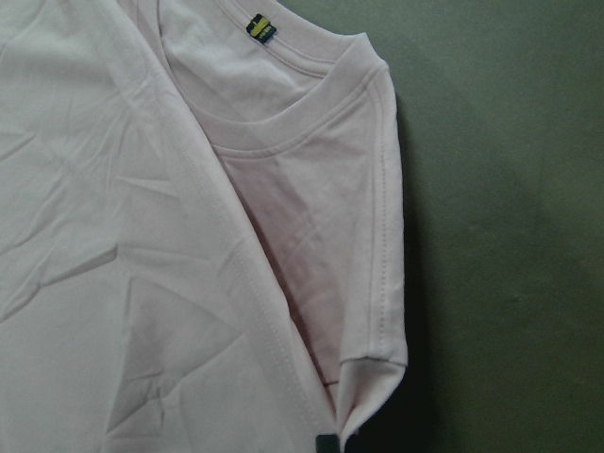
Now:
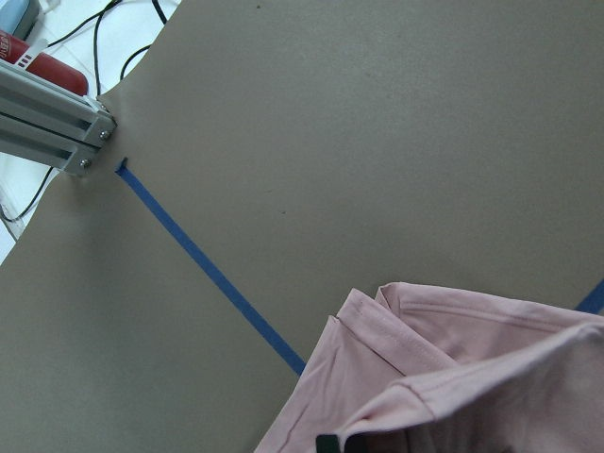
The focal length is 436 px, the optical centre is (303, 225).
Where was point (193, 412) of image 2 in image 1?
out of view
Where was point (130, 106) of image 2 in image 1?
out of view
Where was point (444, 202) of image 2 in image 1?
out of view
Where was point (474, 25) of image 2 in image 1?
out of view
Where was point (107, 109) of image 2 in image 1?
out of view
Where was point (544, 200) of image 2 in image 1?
out of view
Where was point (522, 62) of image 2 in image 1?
out of view
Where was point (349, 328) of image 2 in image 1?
out of view
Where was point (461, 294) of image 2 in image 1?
out of view
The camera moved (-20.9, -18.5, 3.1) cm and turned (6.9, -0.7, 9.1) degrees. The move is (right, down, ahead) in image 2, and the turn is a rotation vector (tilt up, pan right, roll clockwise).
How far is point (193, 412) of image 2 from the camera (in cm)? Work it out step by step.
Same point in image 1: out of view, so can't triangulate
Depth by eye ≈ 33.5 cm
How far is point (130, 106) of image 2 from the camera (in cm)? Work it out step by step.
Same point in image 1: out of view, so can't triangulate
Depth by eye ≈ 40.3 cm
